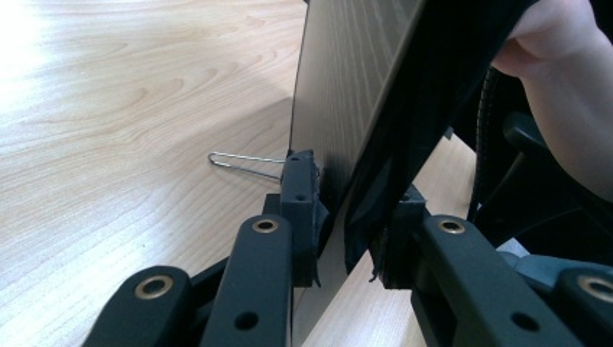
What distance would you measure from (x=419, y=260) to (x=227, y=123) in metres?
0.273

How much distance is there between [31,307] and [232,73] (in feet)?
0.931

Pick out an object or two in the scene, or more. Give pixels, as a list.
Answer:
- wire clip (242,164)
- board (340,93)

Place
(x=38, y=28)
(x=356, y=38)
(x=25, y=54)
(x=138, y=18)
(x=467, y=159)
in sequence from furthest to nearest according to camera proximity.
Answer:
(x=467, y=159)
(x=138, y=18)
(x=38, y=28)
(x=25, y=54)
(x=356, y=38)

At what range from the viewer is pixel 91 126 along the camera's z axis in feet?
0.812

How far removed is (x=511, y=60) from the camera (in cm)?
23.7

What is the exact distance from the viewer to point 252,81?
0.378m

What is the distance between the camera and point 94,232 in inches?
8.08

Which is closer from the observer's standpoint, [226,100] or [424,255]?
[424,255]

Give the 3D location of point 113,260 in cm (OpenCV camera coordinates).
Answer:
(-12.4, 5.6, 20.0)

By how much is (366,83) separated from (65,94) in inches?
11.03

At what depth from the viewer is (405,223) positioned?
0.265ft

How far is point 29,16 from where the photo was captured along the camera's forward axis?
281 millimetres

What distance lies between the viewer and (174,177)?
0.838 ft

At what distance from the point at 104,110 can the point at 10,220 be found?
0.110m

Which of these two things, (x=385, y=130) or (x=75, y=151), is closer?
(x=385, y=130)

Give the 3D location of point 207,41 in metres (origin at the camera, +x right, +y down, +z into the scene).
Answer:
(-0.121, -0.162, 0.383)

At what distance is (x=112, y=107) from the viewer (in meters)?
0.266
